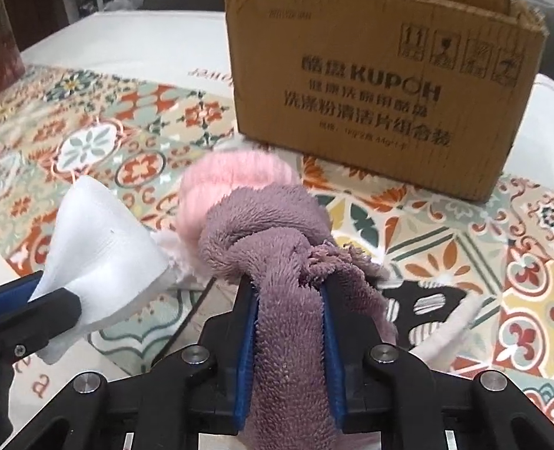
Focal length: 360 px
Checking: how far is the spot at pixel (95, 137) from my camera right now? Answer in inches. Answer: 14.2 in
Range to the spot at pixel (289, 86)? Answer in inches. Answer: 10.5 in
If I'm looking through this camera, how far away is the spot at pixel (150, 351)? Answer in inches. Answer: 8.1 in
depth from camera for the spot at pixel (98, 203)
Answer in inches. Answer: 6.1 in
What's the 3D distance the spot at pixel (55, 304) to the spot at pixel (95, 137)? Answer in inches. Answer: 11.6 in
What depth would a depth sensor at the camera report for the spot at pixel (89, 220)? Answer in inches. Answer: 5.9 in
